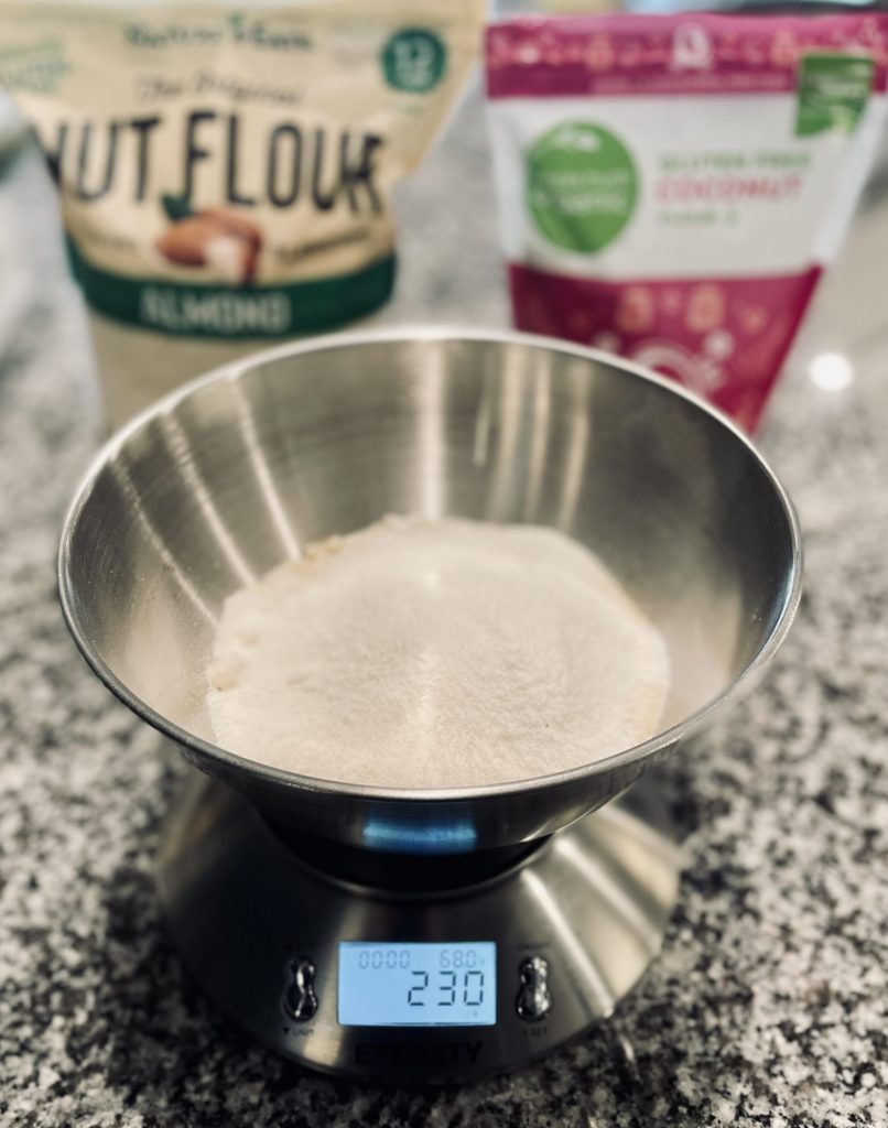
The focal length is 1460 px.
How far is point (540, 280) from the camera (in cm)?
61.0
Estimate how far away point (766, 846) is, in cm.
49.5
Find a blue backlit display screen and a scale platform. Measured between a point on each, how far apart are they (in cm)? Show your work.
Blue backlit display screen: at (418, 984), depth ≈ 41.4 cm
Scale platform: at (418, 934), depth ≈ 42.4 cm
Gap in the image plane ≈ 1.2 cm
Depth gap = 42.4 - 41.4 = 1.0 cm
Distance = sqrt(gap in the image plane^2 + depth gap^2) = sqrt(1.2^2 + 1.0^2) = 1.6 cm
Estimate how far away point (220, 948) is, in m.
0.44
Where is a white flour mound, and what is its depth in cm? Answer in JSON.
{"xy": [435, 660], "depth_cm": 44.0}
